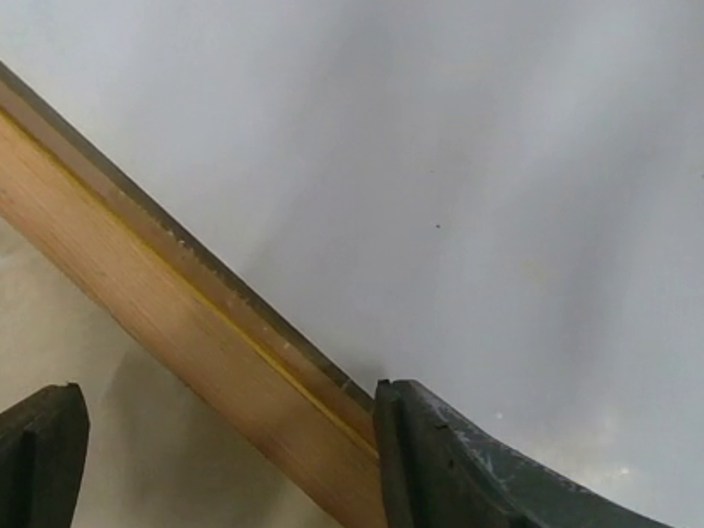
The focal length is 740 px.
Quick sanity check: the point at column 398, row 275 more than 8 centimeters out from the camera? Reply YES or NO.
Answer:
YES.
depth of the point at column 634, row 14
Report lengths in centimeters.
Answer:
About 17.1 centimeters.
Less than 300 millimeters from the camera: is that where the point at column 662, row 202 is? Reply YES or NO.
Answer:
YES.
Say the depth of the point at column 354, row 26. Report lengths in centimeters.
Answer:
About 16.1 centimeters.
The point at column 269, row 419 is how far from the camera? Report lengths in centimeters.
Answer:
About 14.3 centimeters.
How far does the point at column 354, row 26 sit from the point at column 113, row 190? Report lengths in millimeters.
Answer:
About 63 millimeters.
